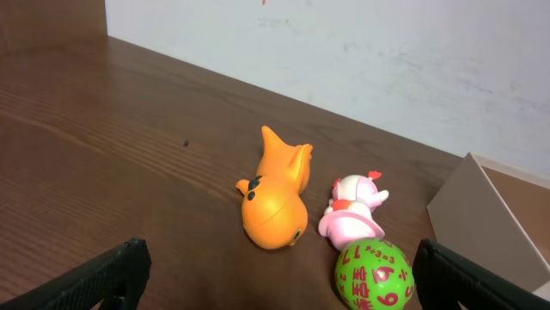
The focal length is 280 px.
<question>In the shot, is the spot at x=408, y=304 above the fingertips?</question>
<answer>No.</answer>
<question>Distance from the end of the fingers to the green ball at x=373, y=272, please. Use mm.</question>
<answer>160</answer>
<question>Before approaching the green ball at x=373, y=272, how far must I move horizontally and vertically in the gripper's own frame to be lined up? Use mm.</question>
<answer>right 78, down 109</answer>
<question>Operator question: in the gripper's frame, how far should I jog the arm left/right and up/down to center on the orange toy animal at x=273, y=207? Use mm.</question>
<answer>left 3, down 81</answer>
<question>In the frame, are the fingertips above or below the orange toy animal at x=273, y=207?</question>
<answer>Below.</answer>
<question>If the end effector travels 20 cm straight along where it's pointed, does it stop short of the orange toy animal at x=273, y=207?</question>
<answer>No.</answer>
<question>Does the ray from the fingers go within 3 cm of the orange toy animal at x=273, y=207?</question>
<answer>No.</answer>
